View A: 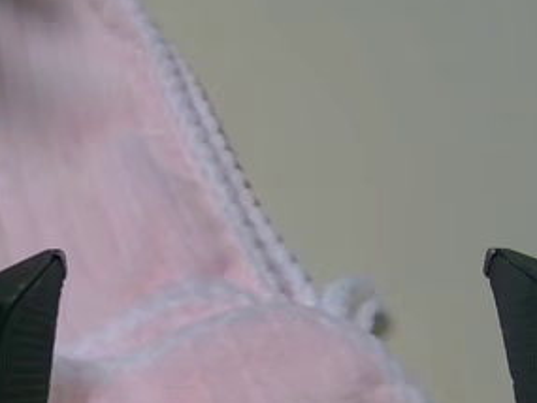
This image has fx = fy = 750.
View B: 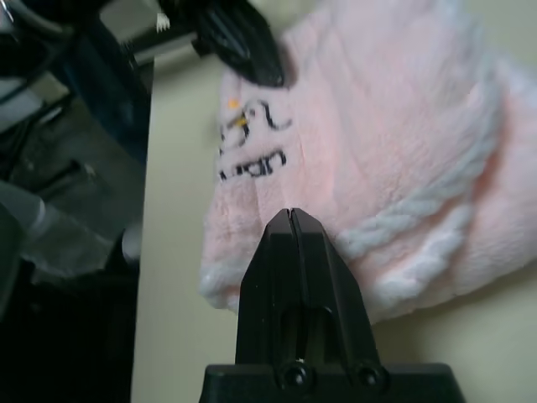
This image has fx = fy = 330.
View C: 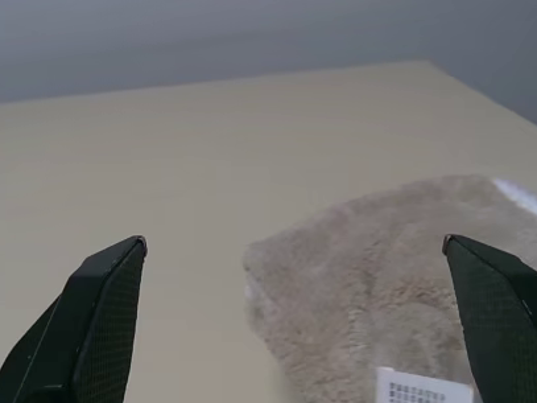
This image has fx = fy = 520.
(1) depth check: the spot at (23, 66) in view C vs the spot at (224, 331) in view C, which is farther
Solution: The spot at (23, 66) in view C.
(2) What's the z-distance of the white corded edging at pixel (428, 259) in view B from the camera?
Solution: Approx. 112 mm.
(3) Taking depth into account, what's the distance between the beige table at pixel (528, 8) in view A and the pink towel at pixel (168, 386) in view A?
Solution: Approx. 245 mm.
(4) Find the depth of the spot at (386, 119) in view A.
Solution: Approx. 321 mm.
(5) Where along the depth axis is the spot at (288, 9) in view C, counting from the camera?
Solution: Approx. 843 mm.
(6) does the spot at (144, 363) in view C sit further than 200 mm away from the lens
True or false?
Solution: True.
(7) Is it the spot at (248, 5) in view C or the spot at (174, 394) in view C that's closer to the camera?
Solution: The spot at (174, 394) in view C.
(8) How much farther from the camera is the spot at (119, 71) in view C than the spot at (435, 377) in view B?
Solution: 796 mm.
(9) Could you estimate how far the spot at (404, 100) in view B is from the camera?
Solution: Approx. 129 mm.
